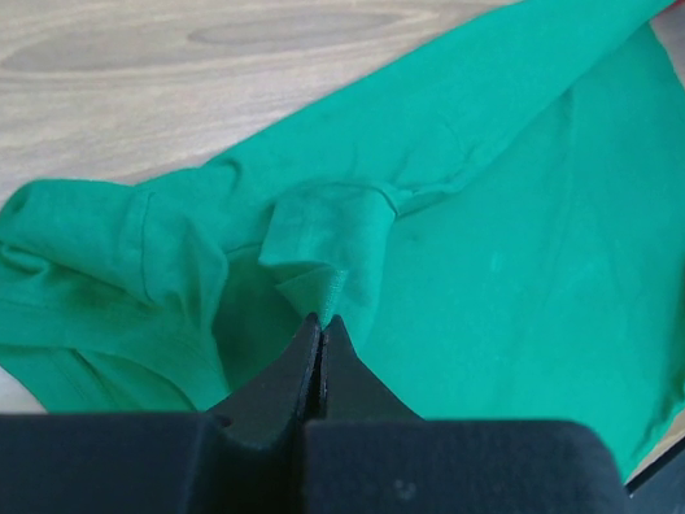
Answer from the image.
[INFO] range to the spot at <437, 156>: 13.8 inches.
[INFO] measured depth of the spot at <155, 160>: 10.8 inches.
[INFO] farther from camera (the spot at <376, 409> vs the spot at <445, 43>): The spot at <445, 43>.
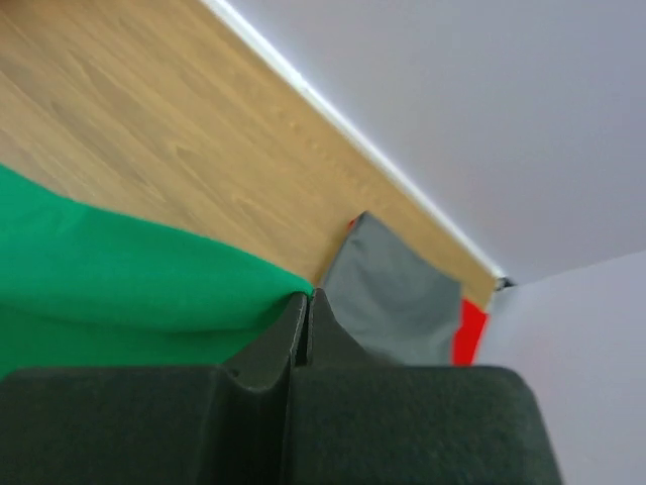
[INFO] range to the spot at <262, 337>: 3.8 inches.
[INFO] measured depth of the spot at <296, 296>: 5.4 inches.
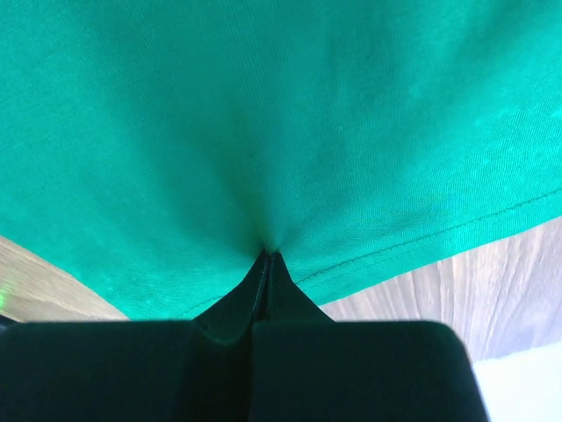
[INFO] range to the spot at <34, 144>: 3.8 inches.
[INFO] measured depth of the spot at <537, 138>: 4.7 inches.
